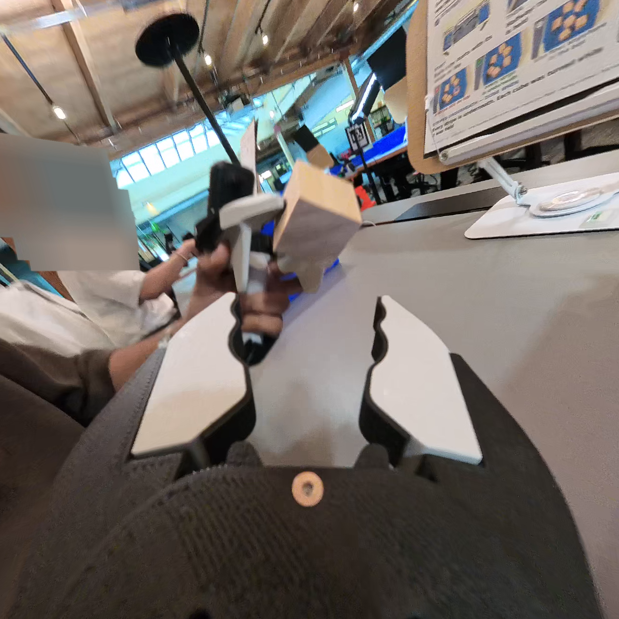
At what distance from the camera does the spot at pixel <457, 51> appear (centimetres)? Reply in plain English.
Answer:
From the viewpoint of this photo, the spot at pixel <457, 51> is 33.0 cm away.
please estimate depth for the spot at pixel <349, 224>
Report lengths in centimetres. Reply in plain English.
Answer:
Judging by eye, the spot at pixel <349, 224> is 14.1 cm from the camera.
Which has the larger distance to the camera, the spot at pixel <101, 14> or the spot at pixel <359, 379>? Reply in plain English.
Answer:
Between the spot at pixel <101, 14> and the spot at pixel <359, 379>, the one lying at greater depth is the spot at pixel <101, 14>.
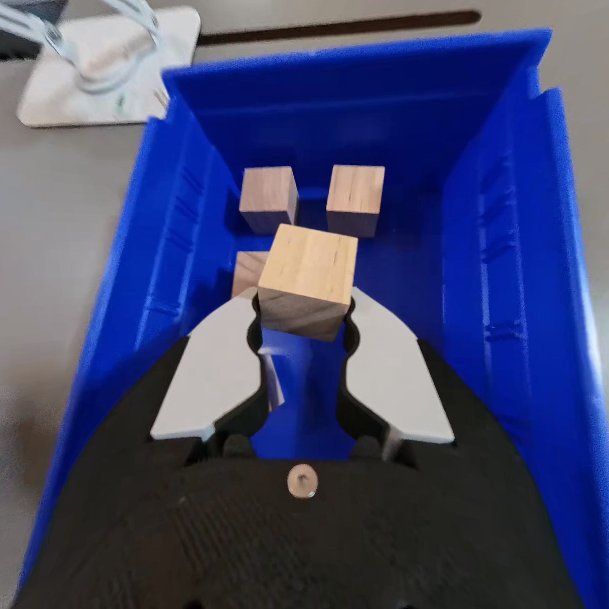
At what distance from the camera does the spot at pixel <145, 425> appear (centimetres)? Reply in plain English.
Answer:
From the viewpoint of this photo, the spot at pixel <145, 425> is 6.4 cm away.
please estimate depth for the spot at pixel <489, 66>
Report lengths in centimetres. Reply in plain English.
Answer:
Judging by eye, the spot at pixel <489, 66> is 13.7 cm from the camera.
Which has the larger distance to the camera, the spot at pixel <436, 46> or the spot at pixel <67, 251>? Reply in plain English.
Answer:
Between the spot at pixel <436, 46> and the spot at pixel <67, 251>, the one lying at greater depth is the spot at pixel <67, 251>.
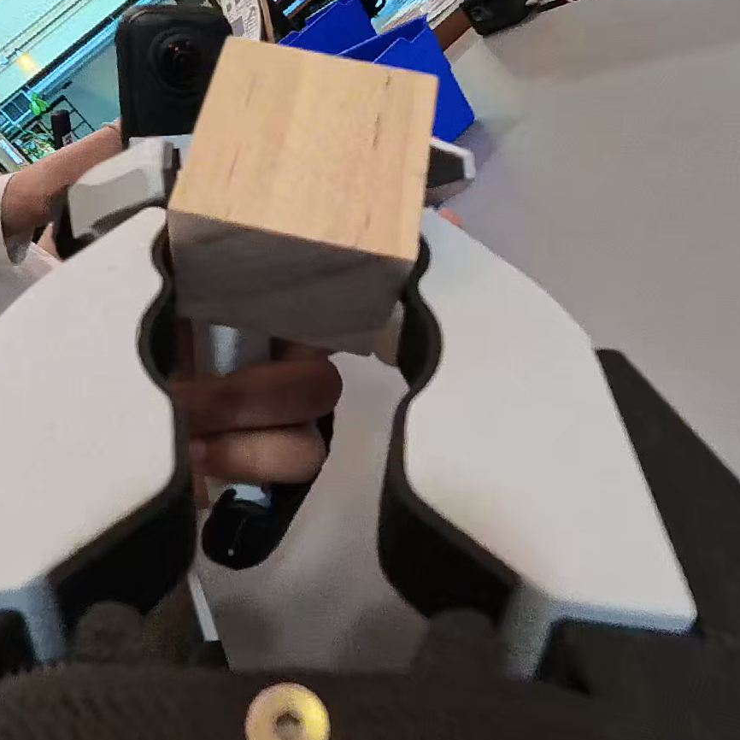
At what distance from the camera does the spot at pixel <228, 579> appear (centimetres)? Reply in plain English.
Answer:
From the viewpoint of this photo, the spot at pixel <228, 579> is 34.8 cm away.
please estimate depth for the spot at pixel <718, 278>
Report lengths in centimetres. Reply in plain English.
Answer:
Judging by eye, the spot at pixel <718, 278> is 29.1 cm from the camera.
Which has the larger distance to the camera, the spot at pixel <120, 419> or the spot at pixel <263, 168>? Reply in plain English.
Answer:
Between the spot at pixel <120, 419> and the spot at pixel <263, 168>, the one lying at greater depth is the spot at pixel <263, 168>.
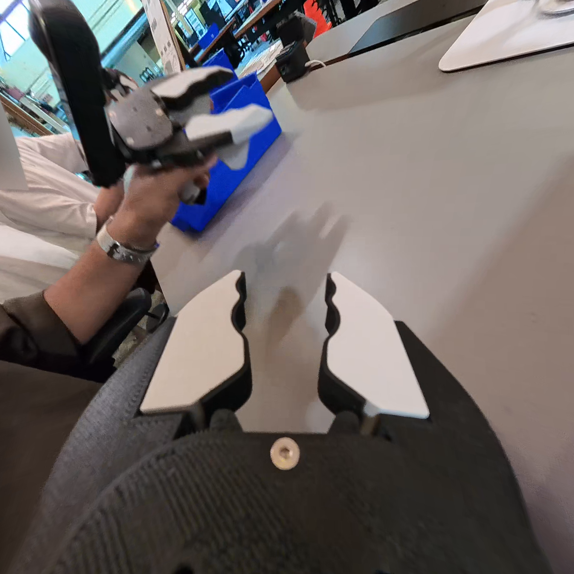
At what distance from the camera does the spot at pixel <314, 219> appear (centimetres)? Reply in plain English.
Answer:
From the viewpoint of this photo, the spot at pixel <314, 219> is 29.5 cm away.
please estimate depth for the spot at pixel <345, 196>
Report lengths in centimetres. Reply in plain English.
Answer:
Judging by eye, the spot at pixel <345, 196> is 28.3 cm from the camera.
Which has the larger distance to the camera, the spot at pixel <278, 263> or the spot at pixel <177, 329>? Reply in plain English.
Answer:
Between the spot at pixel <278, 263> and the spot at pixel <177, 329>, the one lying at greater depth is the spot at pixel <278, 263>.
